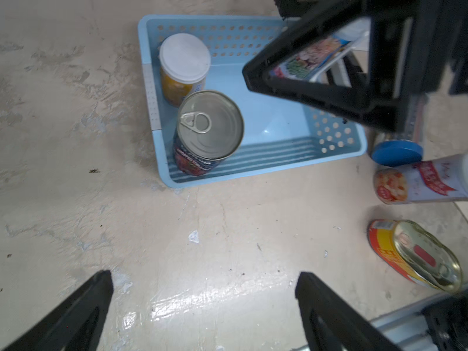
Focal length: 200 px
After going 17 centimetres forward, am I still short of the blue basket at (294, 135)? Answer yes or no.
Yes
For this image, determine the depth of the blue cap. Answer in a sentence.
I'd say 35.2 centimetres.
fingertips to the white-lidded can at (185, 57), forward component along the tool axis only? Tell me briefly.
About 21.6 centimetres.
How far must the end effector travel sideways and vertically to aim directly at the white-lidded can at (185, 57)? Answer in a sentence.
Slide 2.9 centimetres left and 9.5 centimetres up.
